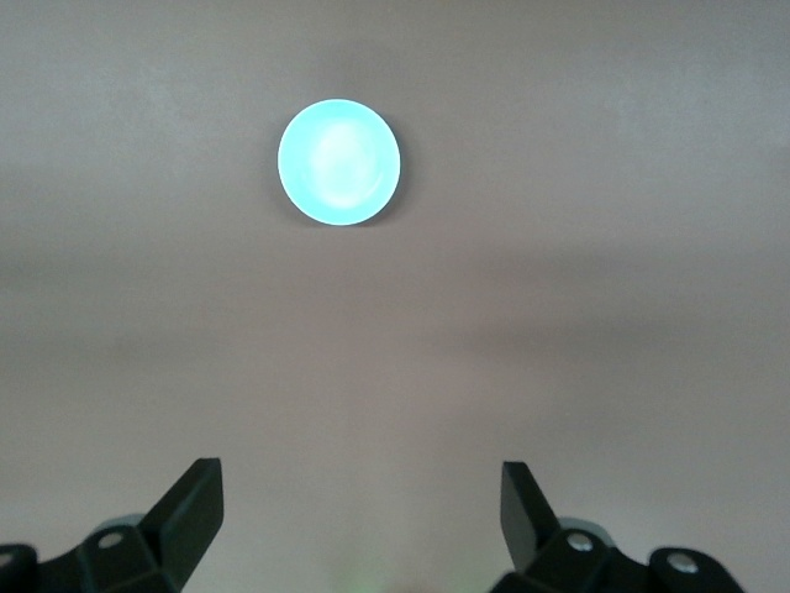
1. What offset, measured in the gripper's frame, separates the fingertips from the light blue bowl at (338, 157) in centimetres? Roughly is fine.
left: 5; up: 17; forward: 36
